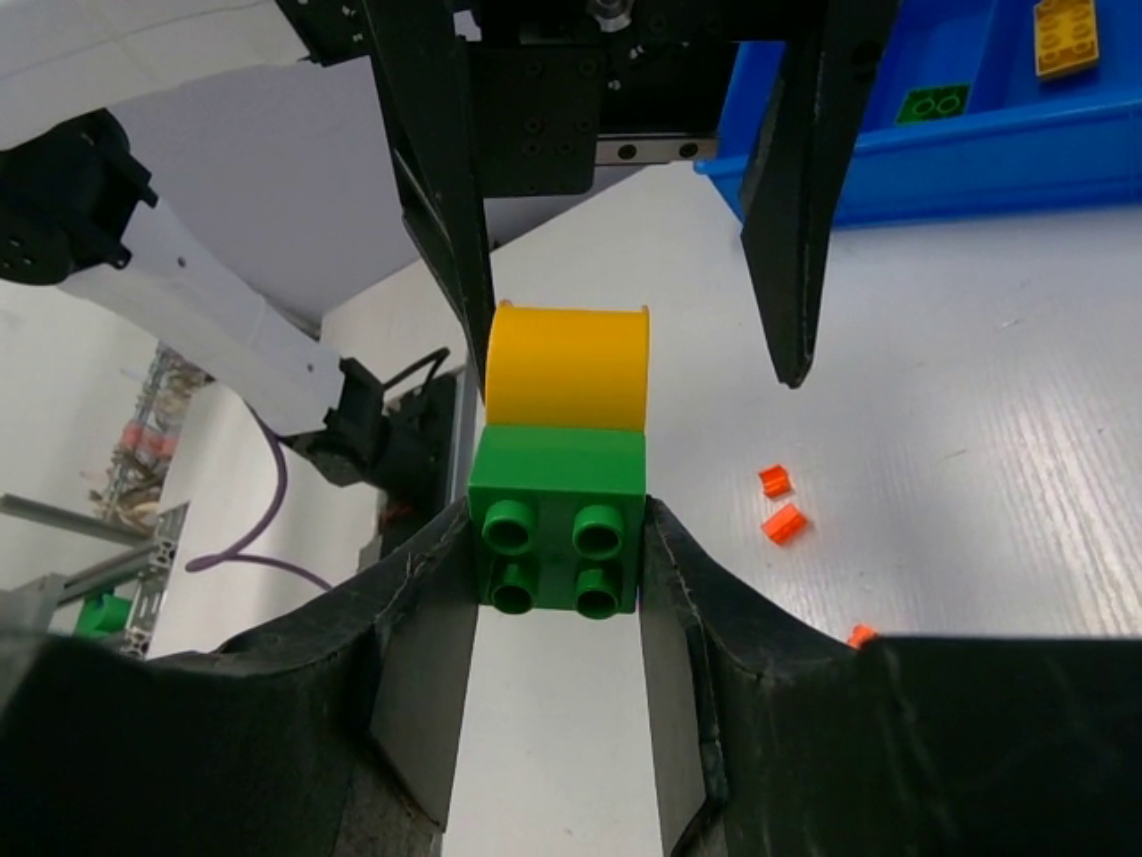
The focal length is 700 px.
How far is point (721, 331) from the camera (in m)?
0.535
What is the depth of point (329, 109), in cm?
66.9
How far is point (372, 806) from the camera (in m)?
0.075
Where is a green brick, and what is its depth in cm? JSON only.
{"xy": [557, 499], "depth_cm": 12.3}
